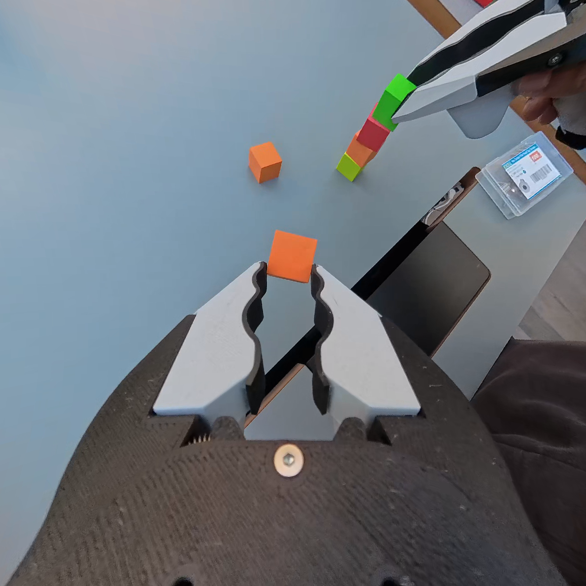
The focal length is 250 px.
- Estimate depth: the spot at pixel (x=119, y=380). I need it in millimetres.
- About 204 millimetres.
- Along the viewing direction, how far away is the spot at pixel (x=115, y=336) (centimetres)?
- That's 21.1 centimetres.
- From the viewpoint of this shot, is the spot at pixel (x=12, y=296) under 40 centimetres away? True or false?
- True
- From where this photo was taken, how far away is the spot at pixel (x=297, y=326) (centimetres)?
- 24.7 centimetres or so.
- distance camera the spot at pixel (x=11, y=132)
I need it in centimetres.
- Depth: 22.9 centimetres.
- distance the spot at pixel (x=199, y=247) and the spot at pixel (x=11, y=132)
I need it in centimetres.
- Best guess: 19.9 centimetres.
